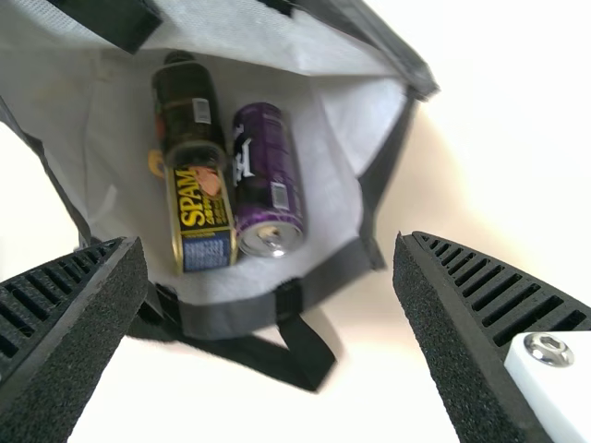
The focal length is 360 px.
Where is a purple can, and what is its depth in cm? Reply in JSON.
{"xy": [270, 217], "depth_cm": 28.8}
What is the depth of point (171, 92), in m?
0.356
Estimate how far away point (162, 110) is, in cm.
35.0
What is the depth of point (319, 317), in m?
0.306
